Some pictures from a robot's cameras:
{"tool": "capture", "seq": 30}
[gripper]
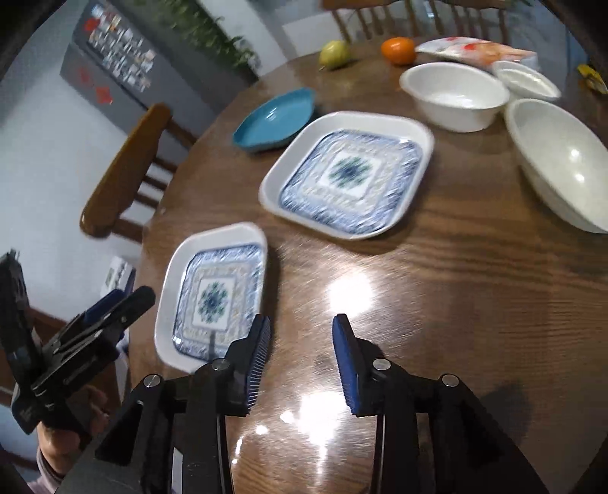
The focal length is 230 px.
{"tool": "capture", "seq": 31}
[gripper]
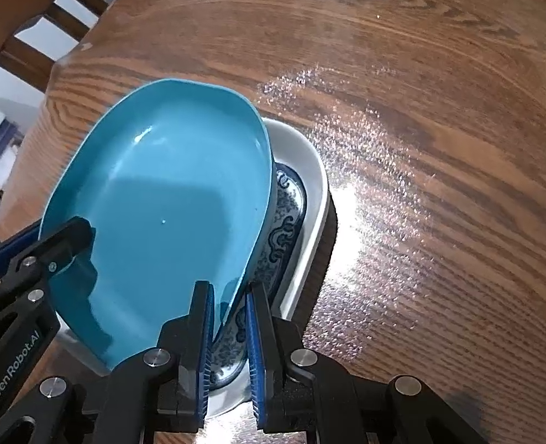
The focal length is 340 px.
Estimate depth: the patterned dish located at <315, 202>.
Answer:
0.145 m
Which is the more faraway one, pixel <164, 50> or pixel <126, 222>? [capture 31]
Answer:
pixel <164, 50>
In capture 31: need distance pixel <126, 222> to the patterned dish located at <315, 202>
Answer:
0.094 m
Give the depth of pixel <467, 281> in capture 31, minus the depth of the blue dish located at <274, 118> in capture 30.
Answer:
-0.190 m
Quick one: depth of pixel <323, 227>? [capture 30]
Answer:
0.204 m
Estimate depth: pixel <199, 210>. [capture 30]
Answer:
0.314 m
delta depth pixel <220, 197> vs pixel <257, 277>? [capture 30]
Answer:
0.084 m
